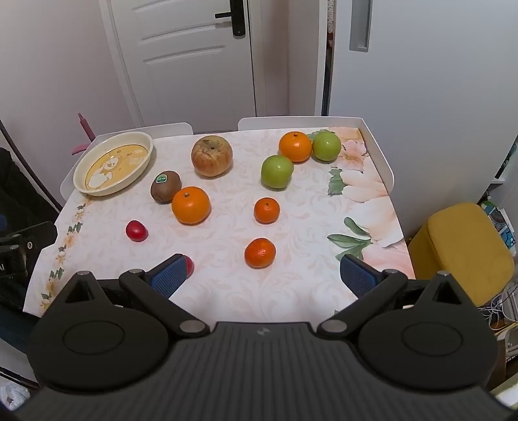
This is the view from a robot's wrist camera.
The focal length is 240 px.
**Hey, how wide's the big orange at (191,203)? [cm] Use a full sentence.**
Side to side, the width of the big orange at (191,203) is about 5.6 cm.

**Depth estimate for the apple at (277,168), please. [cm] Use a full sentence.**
The camera is separated from the apple at (277,168) by 36.7 cm.

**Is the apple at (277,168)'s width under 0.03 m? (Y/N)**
N

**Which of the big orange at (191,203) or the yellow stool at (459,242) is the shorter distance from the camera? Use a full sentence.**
Looking at the big orange at (191,203) and the yellow stool at (459,242), the camera sits closer to the big orange.

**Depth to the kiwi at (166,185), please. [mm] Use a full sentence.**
Seen from the camera, the kiwi at (166,185) lies at a depth of 370 mm.

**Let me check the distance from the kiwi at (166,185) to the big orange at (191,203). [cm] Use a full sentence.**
The kiwi at (166,185) and the big orange at (191,203) sit about 7.2 cm from each other.

